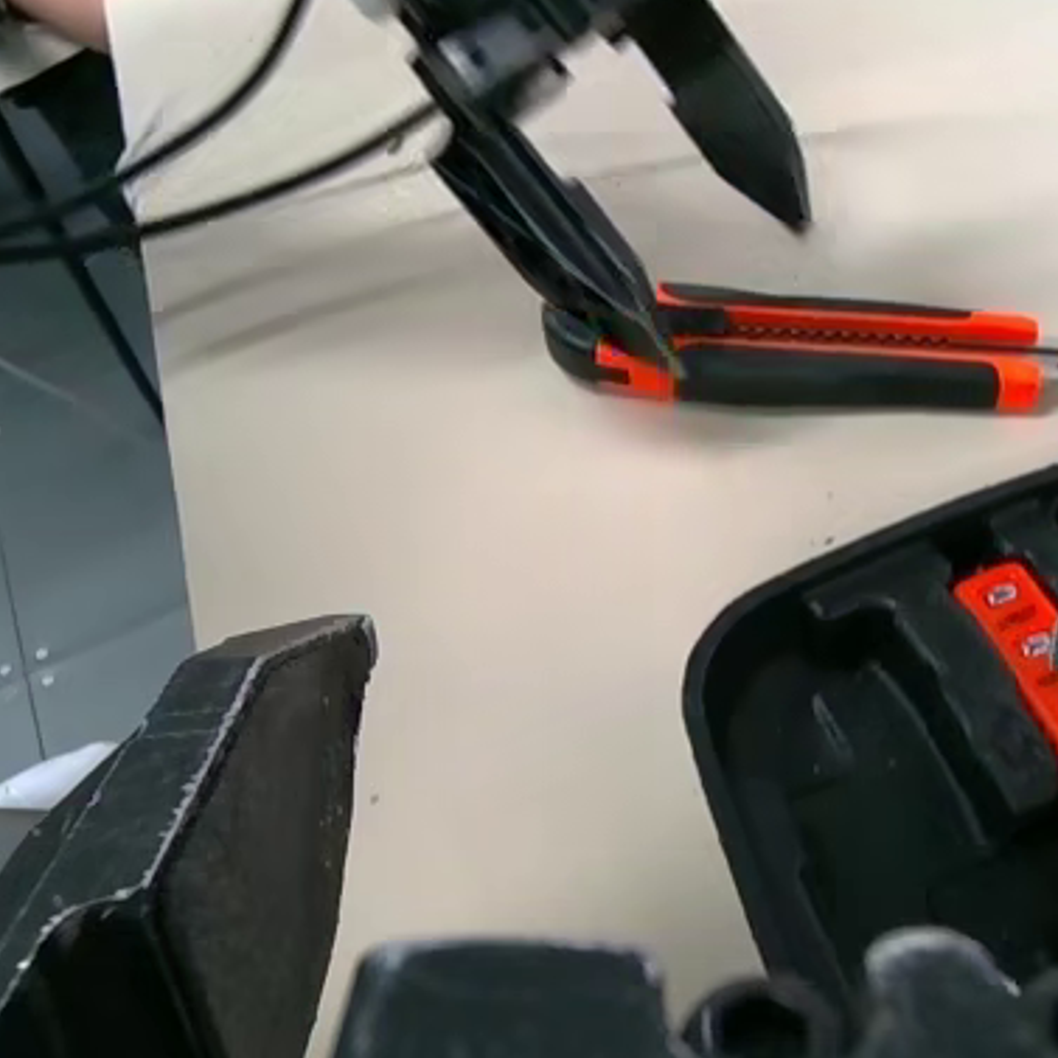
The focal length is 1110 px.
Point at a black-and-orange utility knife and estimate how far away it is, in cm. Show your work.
Position in the image: (773, 352)
Edge pixels: (826, 408), (834, 301)
Span in pixels = sqrt((834 - 826)**2 + (408 - 301)**2) = 107 px
Actual span ~ 3.0 cm
Depth = focal length * actual span / span in pixels = 1110 * 3.0 / 107 = 31.1 cm
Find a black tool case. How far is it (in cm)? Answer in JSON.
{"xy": [885, 795], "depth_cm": 22.1}
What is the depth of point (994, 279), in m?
0.320
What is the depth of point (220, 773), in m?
0.065
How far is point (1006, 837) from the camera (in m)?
0.213
